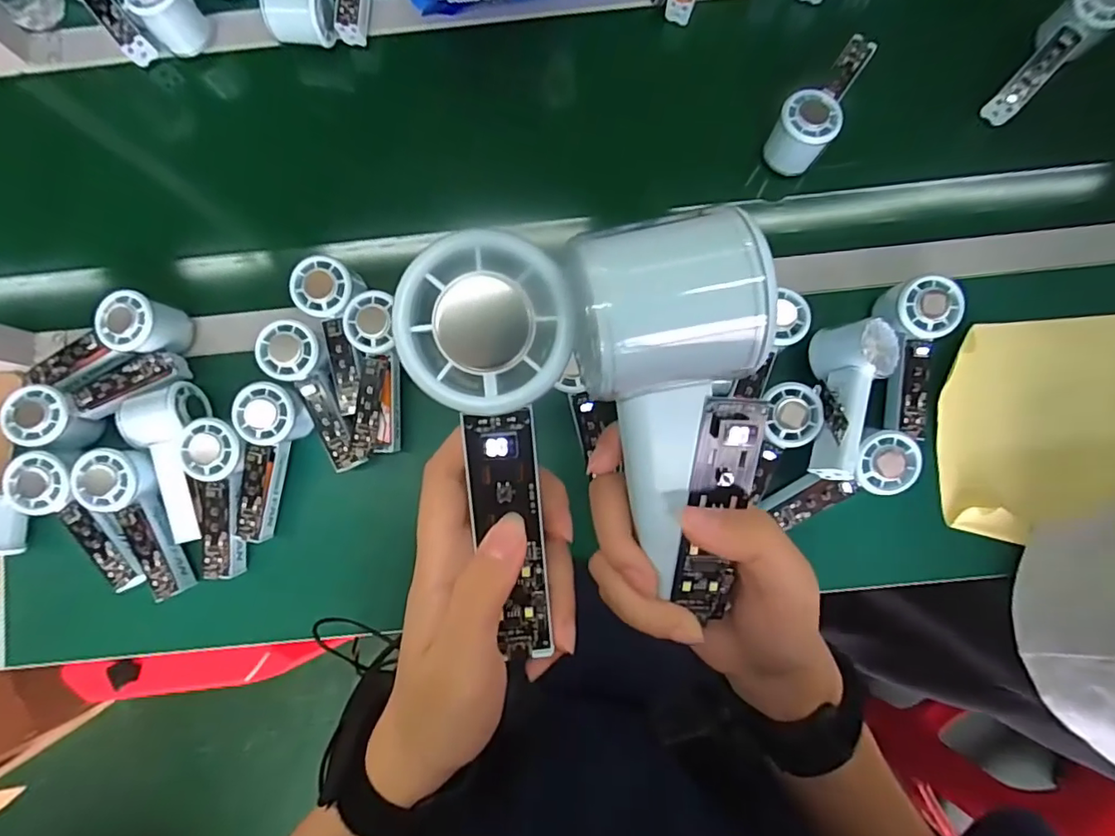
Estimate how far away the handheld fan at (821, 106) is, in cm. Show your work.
Edges: (857, 33), (786, 177)
True size ≈ 16.2 cm
Apparent size = √((857 - 786)² + (177 - 33)²) = 161 px
Focal length ≈ 560 px
Distance from the camera = focal length · true size / apparent size = 560 · 16.2 / 161 = 56.3 cm
